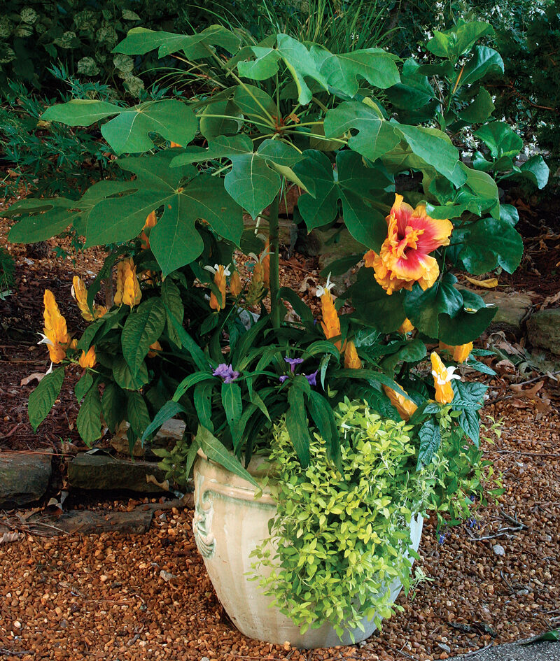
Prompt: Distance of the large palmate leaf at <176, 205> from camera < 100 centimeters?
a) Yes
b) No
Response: b

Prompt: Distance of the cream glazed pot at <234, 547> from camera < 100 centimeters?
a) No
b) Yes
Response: a

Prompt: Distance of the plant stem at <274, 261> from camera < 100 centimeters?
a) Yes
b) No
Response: b

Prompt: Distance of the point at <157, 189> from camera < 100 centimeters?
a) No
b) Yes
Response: a

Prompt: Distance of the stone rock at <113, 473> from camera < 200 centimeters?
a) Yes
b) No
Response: b

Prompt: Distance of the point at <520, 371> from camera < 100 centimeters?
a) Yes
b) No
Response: b

